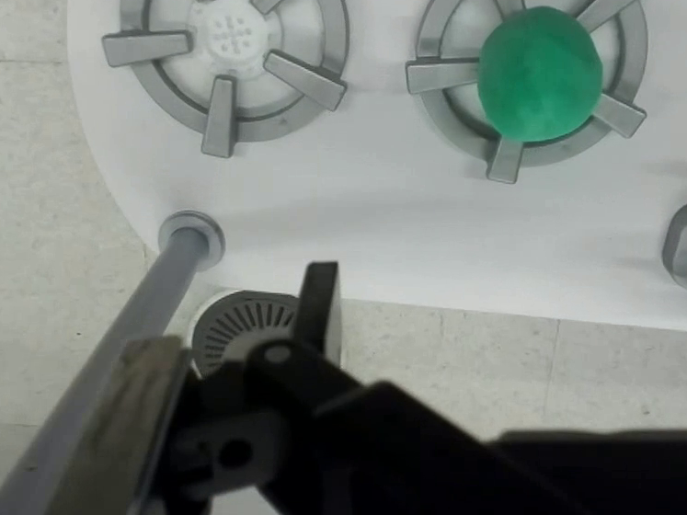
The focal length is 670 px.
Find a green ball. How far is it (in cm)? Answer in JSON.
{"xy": [538, 56], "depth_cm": 34.3}
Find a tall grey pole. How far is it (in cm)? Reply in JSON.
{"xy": [190, 234], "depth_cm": 46.8}
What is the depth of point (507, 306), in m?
0.48
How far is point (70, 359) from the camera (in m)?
1.09
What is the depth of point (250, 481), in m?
0.12
